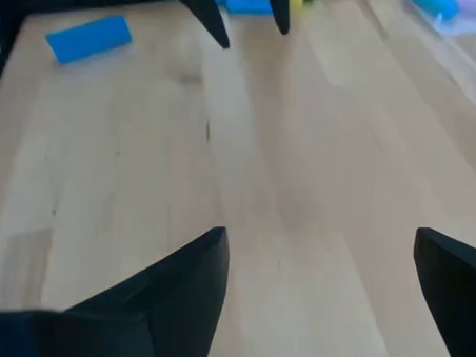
> Work out how long the blue block at (98, 36) is.
9.0 centimetres.
> What's the camera depth reading for the blue block at (98, 36)?
41.9 centimetres.
